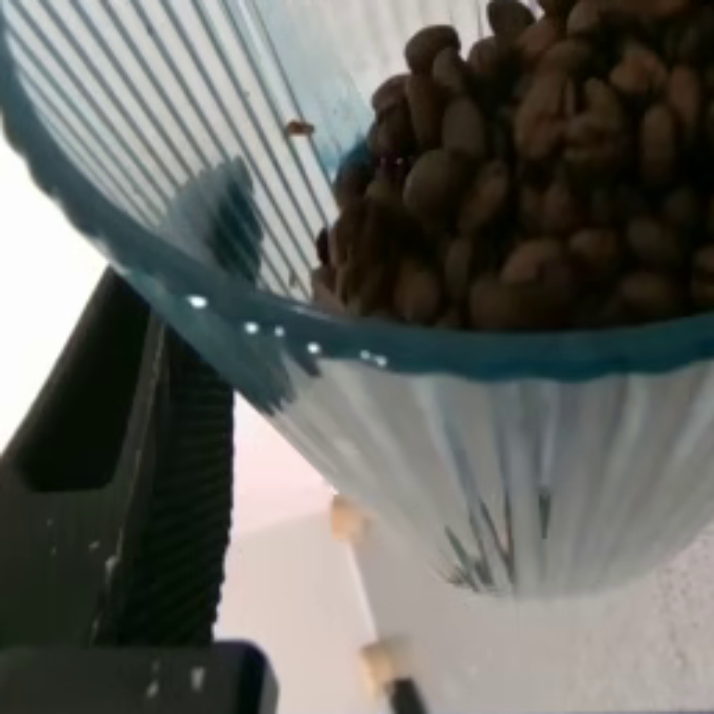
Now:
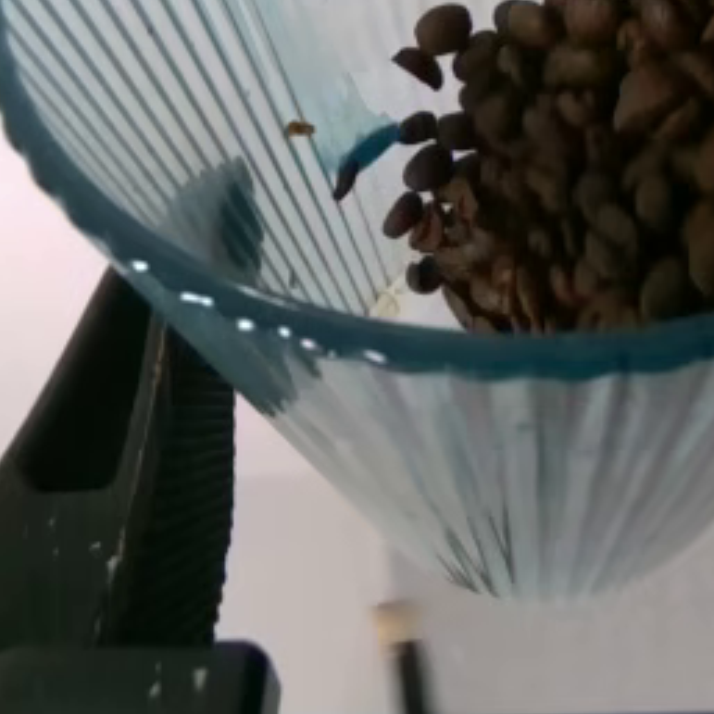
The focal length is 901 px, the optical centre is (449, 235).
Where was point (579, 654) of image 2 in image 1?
[564, 689]
